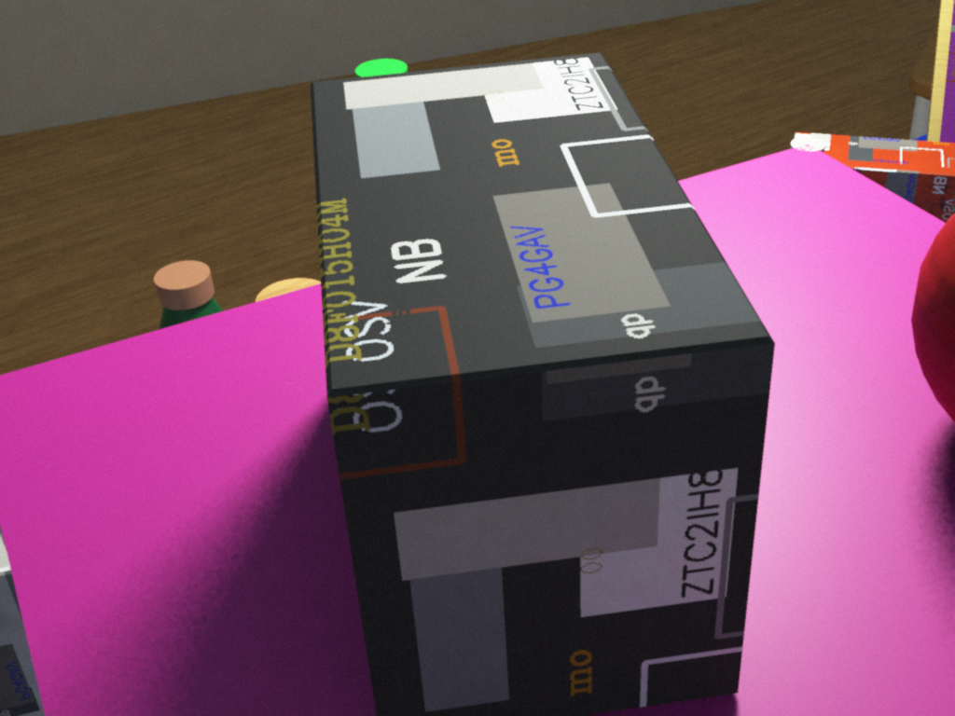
the box at [532, 394] distance from the point at [758, 102]:
284.5 centimeters
the point at [946, 48] distance from the point at [784, 363]:
76.5 centimeters
the point at [935, 104] distance from the point at [163, 567]:
86.7 centimeters
the point at [145, 292] distance from the point at [186, 91]:
90.7 centimeters
deeper of the point at [758, 102] and the box at [532, 394]:
the point at [758, 102]
camera-to-point at [946, 48] distance:
95.9 centimeters
the point at [186, 91] camera range:
303.4 centimeters
